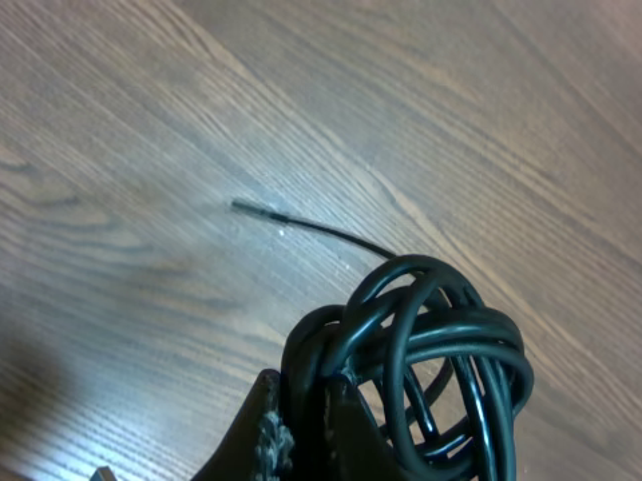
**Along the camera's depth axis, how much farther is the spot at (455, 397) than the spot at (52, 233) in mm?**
About 105 millimeters.

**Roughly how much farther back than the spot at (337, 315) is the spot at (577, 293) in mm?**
About 353 millimeters.

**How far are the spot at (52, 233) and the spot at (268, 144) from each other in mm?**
About 174 millimeters.

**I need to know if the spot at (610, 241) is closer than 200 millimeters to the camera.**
No.

